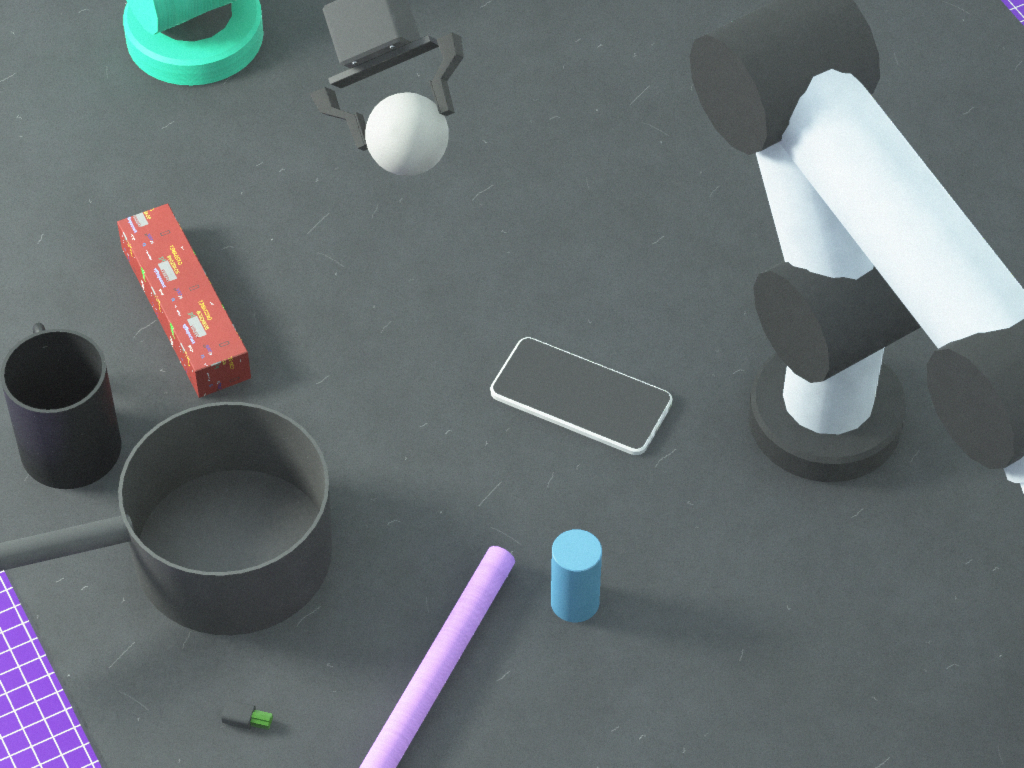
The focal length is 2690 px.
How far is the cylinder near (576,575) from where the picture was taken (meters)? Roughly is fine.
2.1
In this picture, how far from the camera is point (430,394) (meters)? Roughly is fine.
2.3
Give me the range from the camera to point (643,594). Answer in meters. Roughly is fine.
2.2
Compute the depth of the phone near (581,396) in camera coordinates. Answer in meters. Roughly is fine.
2.3
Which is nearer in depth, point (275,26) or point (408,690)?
point (408,690)
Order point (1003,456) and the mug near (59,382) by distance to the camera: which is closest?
point (1003,456)
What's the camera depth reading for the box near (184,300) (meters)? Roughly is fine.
2.4
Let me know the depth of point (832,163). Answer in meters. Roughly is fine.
2.0
